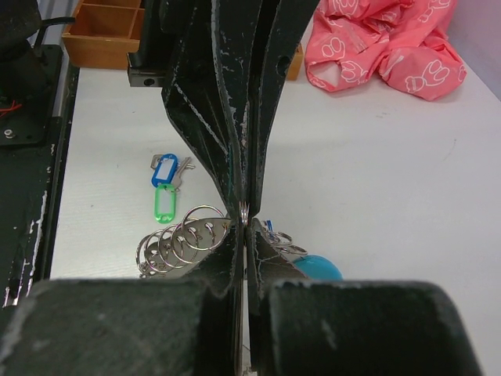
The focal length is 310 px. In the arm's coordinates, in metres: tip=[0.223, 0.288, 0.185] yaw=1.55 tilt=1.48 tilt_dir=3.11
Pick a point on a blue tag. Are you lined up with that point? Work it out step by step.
Blue tag: at (164, 172)
Where the gripper would land if it went straight down: (221, 307)
Gap right in the image ≈ -0.076 m
Gap up in the image ≈ 0.149 m
Image right, in the arm's axes = (cos(yaw), sin(yaw)) = (cos(1.55), sin(1.55)) = (0.021, 1.000)
Image up, in the arm's axes = (-sin(yaw), cos(yaw)) = (-1.000, 0.021)
Move = gap right * image right + gap up * image up = -0.076 * (0.021, 1.000) + 0.149 * (-1.000, 0.021) = (-0.151, -0.073) m
New position = tip + move = (0.223, 0.288) + (-0.151, -0.073) = (0.072, 0.215) m
Length of the move = sqrt((-0.151)^2 + (-0.073)^2) = 0.168 m
Lined up (within 0.02 m)? 0.168 >= 0.02, so no
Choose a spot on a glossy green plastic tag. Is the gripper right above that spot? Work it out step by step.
Glossy green plastic tag: at (166, 192)
Where the gripper would land if it went straight down: (221, 307)
Gap right in the image ≈ -0.070 m
Gap up in the image ≈ 0.124 m
Image right, in the arm's axes = (cos(yaw), sin(yaw)) = (cos(1.55), sin(1.55)) = (0.021, 1.000)
Image up, in the arm's axes = (-sin(yaw), cos(yaw)) = (-1.000, 0.021)
Move = gap right * image right + gap up * image up = -0.070 * (0.021, 1.000) + 0.124 * (-1.000, 0.021) = (-0.125, -0.067) m
New position = tip + move = (0.223, 0.288) + (-0.125, -0.067) = (0.098, 0.221) m
Length of the move = sqrt((-0.125)^2 + (-0.067)^2) = 0.142 m
Lined up (within 0.02 m)? 0.142 >= 0.02, so no
